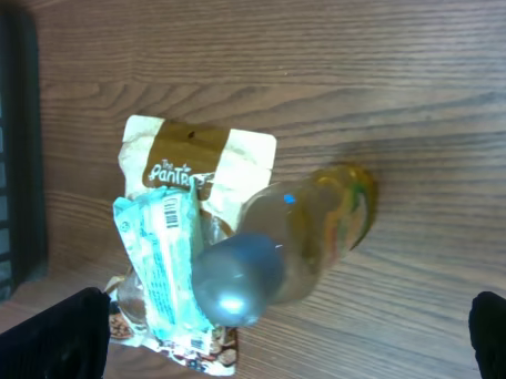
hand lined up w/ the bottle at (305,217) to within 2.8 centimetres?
yes

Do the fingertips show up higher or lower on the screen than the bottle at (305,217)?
lower

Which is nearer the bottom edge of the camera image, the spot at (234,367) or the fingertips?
the spot at (234,367)

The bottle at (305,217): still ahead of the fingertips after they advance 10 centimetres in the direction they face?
no

